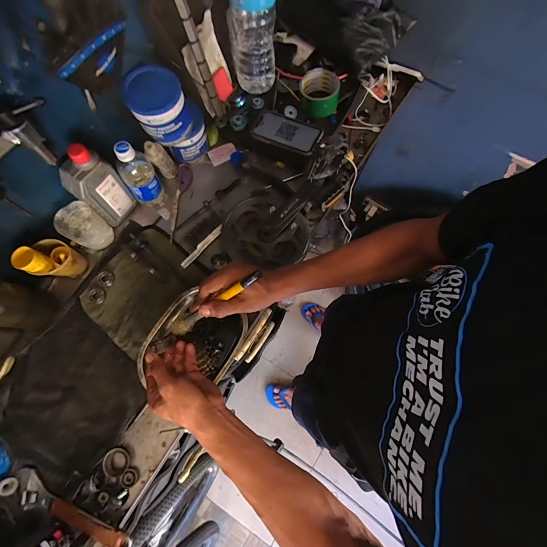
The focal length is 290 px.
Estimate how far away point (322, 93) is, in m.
0.624
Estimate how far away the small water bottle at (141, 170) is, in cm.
59.3
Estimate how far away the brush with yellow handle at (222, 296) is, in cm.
43.7
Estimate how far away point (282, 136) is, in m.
0.652
